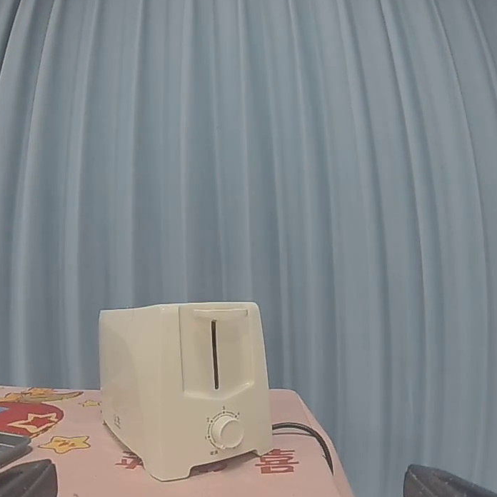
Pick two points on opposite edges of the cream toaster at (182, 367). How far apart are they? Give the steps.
True span: about 15.4 cm
Endpoints: (178, 303), (190, 471)
Apparent span = sqrt((190 - 178)^2 + (471 - 303)^2) = 168 px
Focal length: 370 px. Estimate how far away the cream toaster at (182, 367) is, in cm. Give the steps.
Depth = focal length * true span / apparent span = 370 * 15.4 / 168 = 33.9 cm
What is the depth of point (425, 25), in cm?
118.7
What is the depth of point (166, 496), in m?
0.284
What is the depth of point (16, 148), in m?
1.293
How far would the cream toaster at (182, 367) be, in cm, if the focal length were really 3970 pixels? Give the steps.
Depth = focal length * true span / apparent span = 3970 * 15.4 / 168 = 363.9 cm
